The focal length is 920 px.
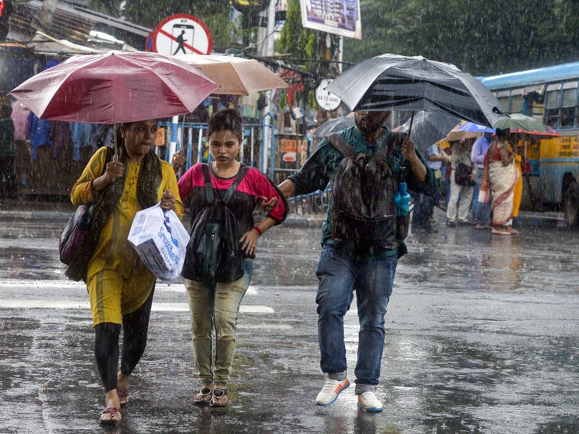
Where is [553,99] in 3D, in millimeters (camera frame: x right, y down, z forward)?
(6353, -2824, 22251)

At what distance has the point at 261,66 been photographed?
6.30m

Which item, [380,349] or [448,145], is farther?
[448,145]

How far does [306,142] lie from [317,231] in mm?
9517

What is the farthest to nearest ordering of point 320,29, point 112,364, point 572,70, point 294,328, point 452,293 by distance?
point 320,29
point 572,70
point 452,293
point 294,328
point 112,364

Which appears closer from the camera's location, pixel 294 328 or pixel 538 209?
pixel 294 328

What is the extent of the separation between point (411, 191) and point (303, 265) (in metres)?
6.17

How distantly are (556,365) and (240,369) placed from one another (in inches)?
85.3

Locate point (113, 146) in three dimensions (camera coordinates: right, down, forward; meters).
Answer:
(-0.92, -0.37, 4.83)

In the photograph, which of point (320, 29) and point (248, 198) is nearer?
point (248, 198)

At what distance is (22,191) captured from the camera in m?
21.4

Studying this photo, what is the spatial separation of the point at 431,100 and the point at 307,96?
2317 cm

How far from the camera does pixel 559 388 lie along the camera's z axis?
5.65 m

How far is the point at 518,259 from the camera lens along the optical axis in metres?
13.0

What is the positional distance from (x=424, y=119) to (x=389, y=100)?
1.91 meters

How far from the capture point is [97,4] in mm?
33716

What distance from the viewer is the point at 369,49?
1771 inches

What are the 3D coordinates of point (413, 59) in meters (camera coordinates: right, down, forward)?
(0.70, -0.89, 5.21)

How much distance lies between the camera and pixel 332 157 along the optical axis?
527 centimetres

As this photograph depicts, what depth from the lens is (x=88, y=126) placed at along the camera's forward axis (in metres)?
19.8

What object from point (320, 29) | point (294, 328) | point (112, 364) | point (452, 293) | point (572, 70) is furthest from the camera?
point (320, 29)

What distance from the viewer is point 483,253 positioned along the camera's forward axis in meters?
13.6

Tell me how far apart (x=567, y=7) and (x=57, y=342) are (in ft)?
93.5
